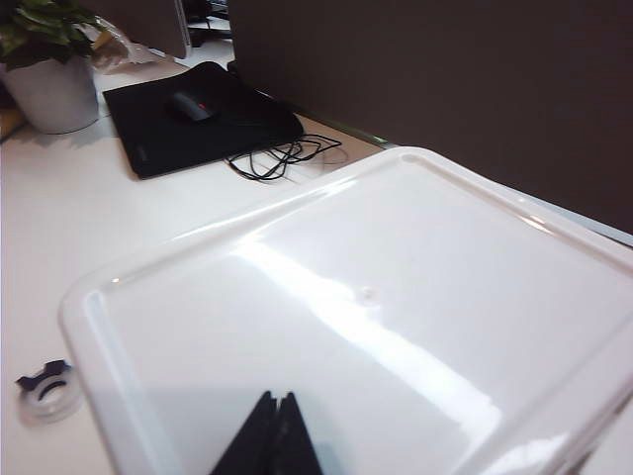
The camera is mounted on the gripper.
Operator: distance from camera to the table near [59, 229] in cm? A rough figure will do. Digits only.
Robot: 58
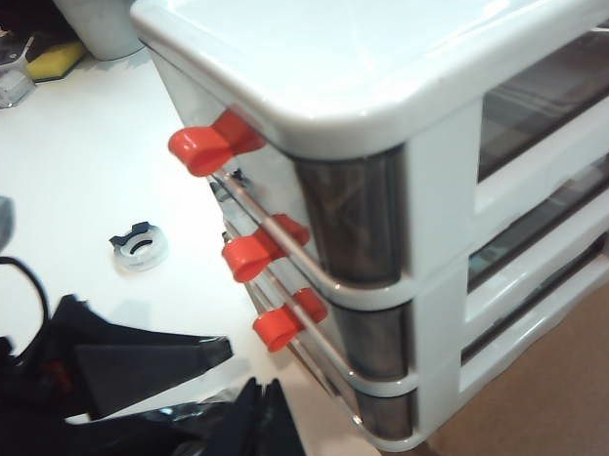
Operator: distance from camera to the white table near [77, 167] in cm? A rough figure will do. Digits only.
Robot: 58
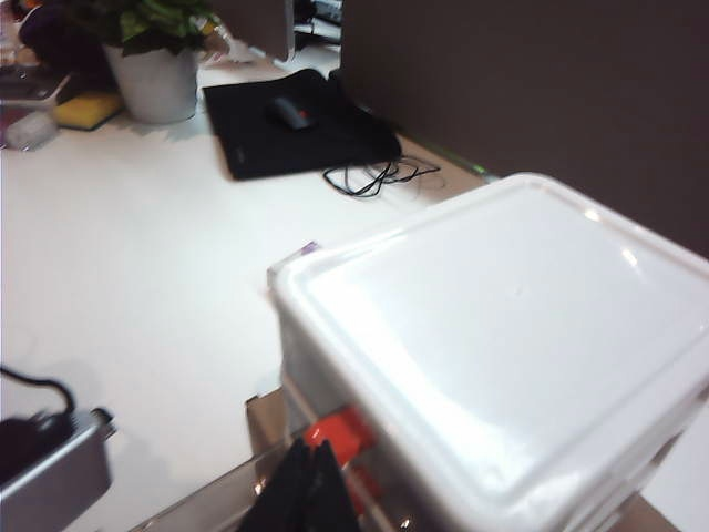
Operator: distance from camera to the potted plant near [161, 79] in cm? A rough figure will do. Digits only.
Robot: 82
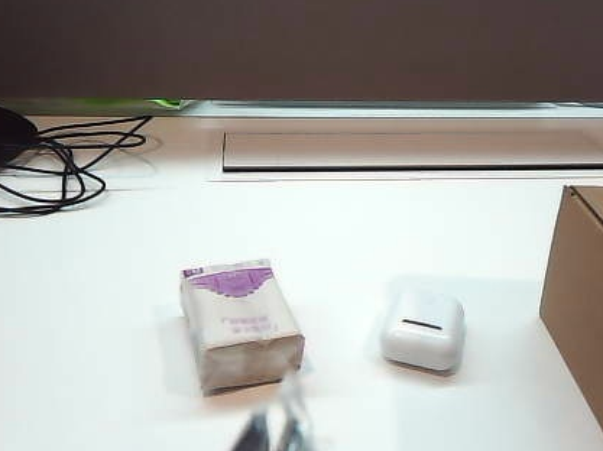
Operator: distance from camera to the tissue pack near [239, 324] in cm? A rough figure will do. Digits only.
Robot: 33
